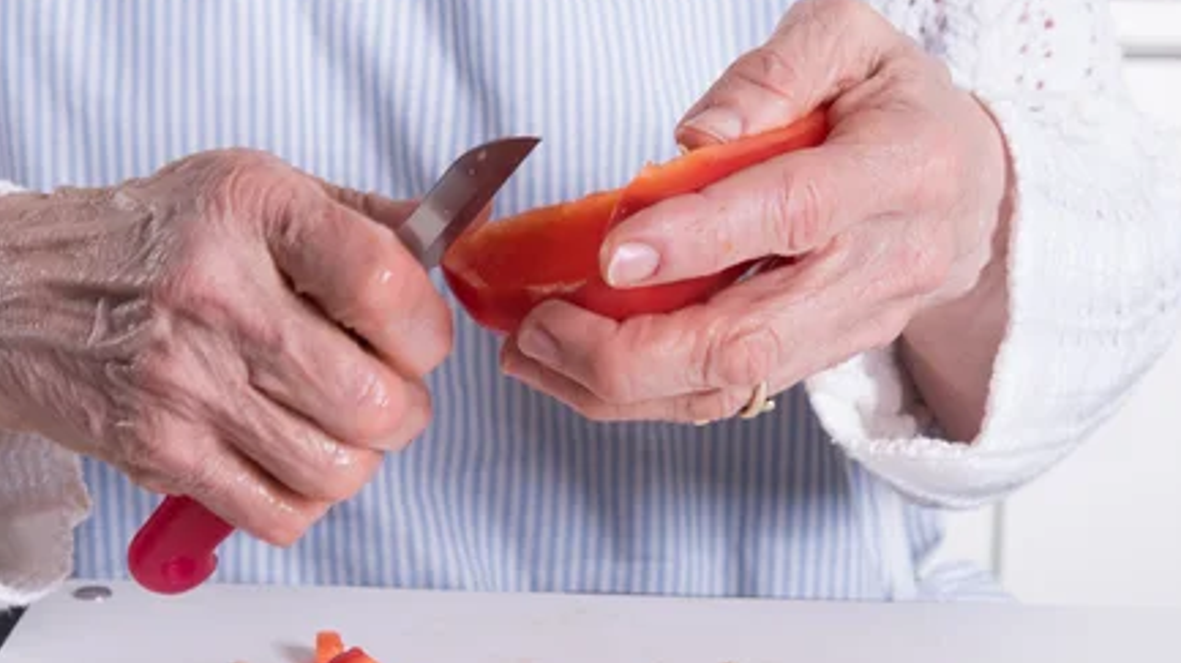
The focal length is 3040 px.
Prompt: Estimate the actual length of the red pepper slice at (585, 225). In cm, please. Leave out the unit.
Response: 10.6

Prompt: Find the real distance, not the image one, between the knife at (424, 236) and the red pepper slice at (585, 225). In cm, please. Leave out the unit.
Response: 4.3

